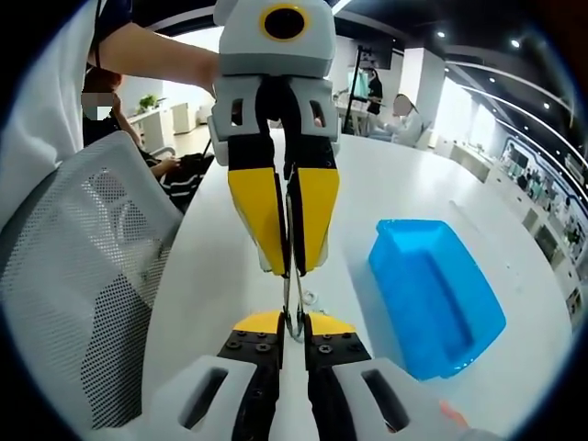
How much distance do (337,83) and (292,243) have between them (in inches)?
170.25

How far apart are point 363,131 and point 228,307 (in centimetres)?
243.3

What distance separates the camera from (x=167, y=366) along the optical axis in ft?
0.334

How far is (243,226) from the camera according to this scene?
0.242m

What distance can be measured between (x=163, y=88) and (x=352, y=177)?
4.701 m

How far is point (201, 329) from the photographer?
5.38 inches

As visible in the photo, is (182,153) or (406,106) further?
(182,153)

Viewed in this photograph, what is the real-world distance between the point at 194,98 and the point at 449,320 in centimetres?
472.6

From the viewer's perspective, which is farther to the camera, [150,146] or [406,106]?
[150,146]

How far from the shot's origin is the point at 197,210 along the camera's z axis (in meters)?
0.258

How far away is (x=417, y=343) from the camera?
11.4 cm

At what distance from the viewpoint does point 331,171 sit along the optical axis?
90 mm

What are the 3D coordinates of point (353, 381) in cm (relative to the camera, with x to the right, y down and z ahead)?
(1.8, 5.0, 4.5)

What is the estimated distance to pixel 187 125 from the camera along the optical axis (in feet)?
9.967

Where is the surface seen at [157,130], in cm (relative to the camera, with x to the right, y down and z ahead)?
(-216.0, -147.8, 220.5)

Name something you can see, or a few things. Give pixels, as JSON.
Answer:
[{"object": "white mesh-backed chair", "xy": [84, 275]}]

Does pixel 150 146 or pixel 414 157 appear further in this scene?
pixel 150 146

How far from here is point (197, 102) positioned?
320.1 centimetres
